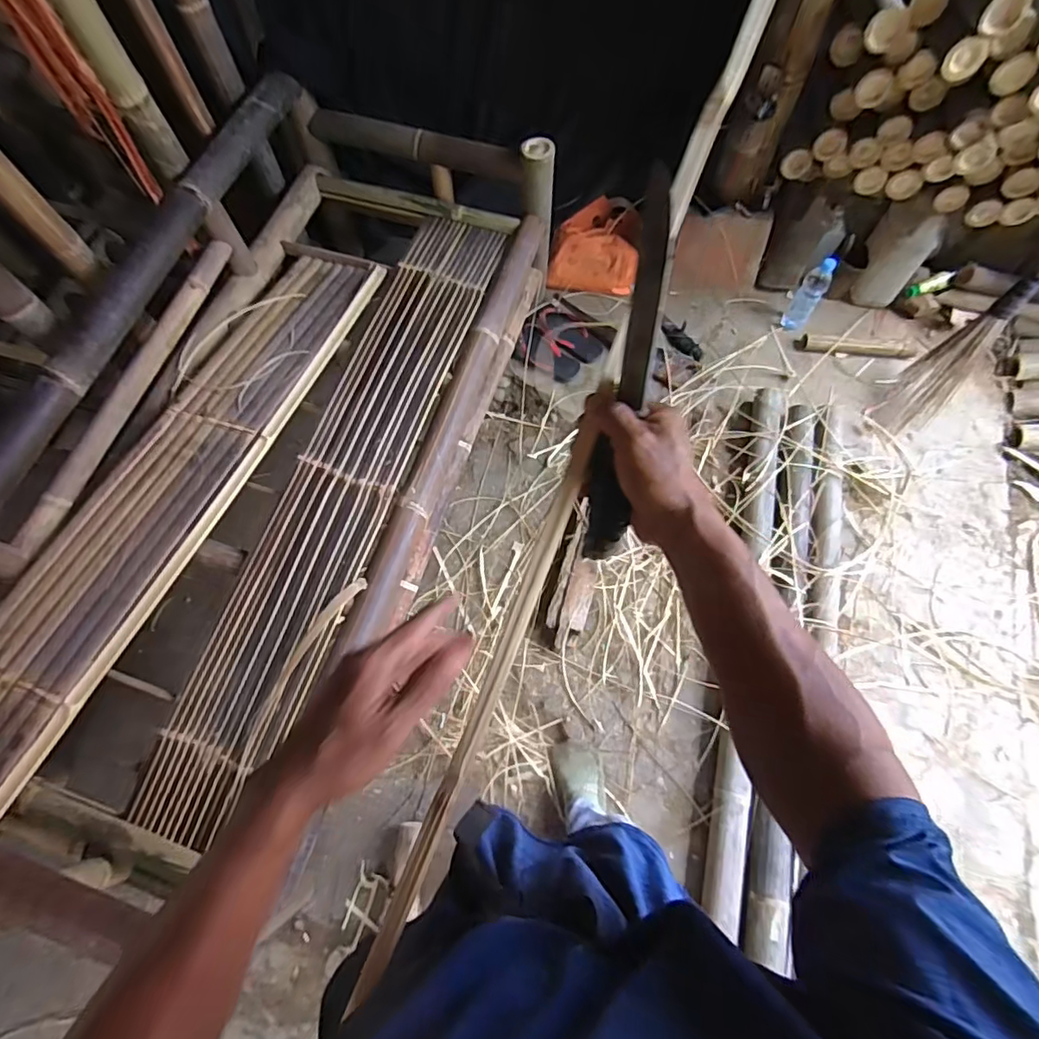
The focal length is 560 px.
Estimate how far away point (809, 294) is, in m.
1.50
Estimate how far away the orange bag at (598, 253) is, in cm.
167.3
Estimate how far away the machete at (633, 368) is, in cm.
41.8
